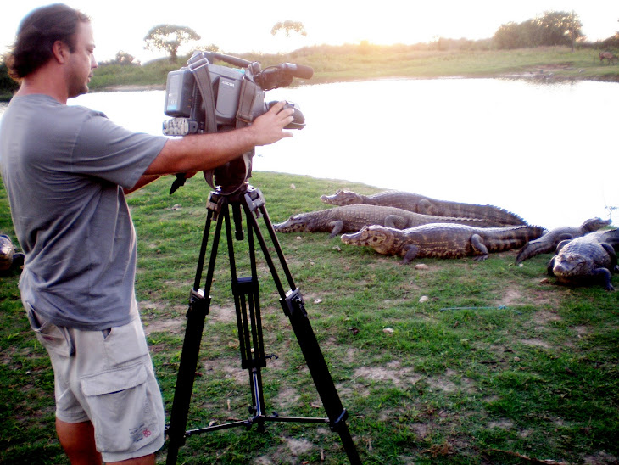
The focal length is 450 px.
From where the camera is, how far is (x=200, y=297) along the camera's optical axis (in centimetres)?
212

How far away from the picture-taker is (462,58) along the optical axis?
33.7 metres

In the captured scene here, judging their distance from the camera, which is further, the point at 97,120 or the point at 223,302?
the point at 223,302

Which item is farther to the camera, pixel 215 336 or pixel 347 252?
pixel 347 252

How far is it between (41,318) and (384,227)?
14.2 ft

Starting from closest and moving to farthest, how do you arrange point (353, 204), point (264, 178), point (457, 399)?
point (457, 399) → point (353, 204) → point (264, 178)

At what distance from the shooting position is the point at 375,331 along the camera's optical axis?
368 cm

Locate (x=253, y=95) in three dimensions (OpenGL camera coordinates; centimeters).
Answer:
(-24, 59, -193)

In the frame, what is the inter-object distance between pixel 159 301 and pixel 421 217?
3961 millimetres

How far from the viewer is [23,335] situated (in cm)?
393

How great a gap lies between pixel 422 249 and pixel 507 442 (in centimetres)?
317

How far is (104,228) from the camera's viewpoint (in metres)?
1.73

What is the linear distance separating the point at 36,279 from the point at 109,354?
41 cm

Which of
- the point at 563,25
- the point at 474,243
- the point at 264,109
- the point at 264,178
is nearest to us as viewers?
the point at 264,109

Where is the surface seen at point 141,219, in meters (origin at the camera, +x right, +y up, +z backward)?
(-2.68, 0.21, -7.11)

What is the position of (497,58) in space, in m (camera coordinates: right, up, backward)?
(13.73, 12.74, -32.69)

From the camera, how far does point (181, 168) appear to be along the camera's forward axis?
1723mm

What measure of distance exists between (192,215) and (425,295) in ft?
14.1

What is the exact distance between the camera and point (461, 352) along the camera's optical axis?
336 cm

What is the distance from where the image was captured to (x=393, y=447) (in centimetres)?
248

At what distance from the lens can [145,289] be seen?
4.70 meters

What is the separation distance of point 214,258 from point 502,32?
4365cm

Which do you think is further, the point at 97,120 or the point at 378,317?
the point at 378,317
